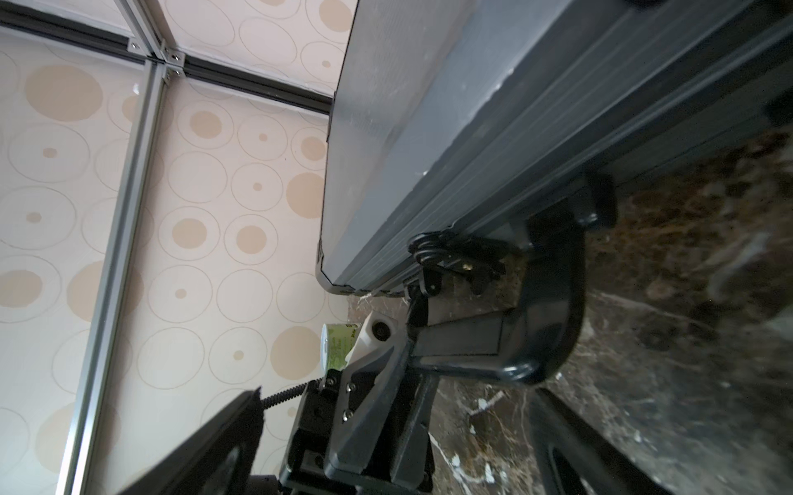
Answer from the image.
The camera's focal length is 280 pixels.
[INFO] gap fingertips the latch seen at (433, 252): 6.4 centimeters
